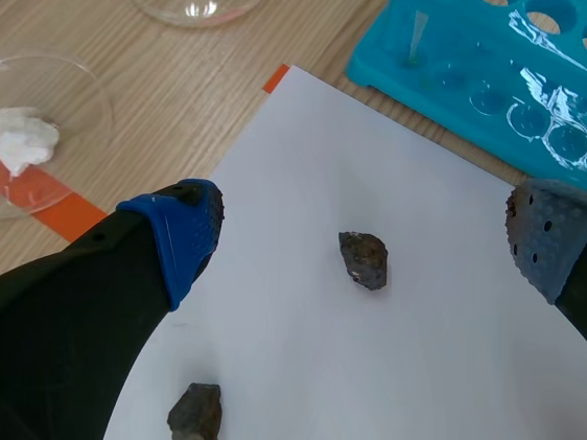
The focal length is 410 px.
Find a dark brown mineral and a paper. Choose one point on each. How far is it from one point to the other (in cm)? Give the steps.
Dark brown mineral: pixel (362, 251), depth ≈ 17.3 cm
Paper: pixel (451, 353), depth ≈ 18.0 cm
Difference in the image plane ≈ 6.1 cm
Depth difference = 18.0 - 17.3 = 0.7 cm
Total distance = √(difference in the image plane² + depth difference²) = √(6.1² + 0.7²) = 6.1 cm
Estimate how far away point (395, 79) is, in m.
0.20
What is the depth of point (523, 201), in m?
0.11
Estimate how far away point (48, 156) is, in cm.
19.6
